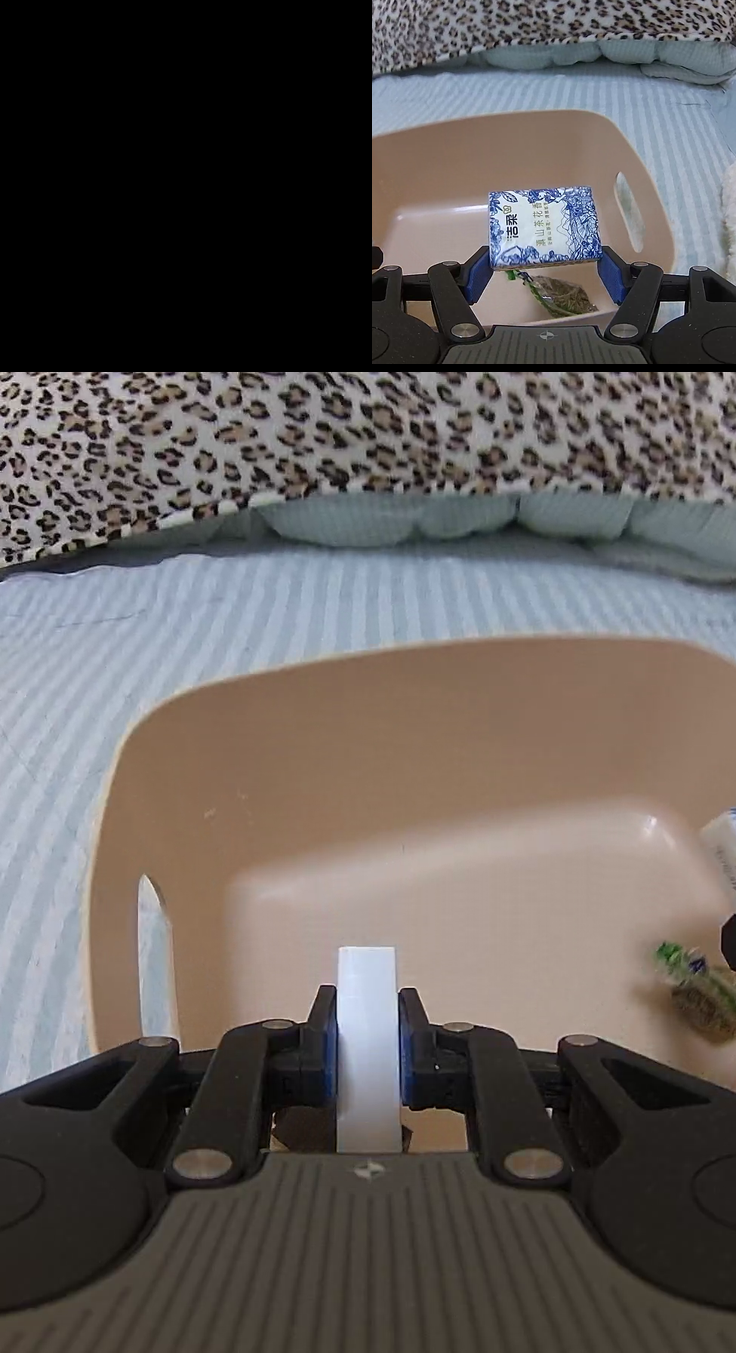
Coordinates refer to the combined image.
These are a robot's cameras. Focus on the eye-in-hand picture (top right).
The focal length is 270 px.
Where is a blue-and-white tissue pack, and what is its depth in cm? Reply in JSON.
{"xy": [544, 227], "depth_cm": 13.2}
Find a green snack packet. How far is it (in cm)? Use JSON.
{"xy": [562, 294], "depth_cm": 20.5}
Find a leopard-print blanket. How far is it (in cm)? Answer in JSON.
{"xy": [548, 6], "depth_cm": 47.4}
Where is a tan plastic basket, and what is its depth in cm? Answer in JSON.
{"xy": [433, 146], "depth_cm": 26.9}
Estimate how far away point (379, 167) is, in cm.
26.9
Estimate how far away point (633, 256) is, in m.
0.20
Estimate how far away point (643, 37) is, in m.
0.48
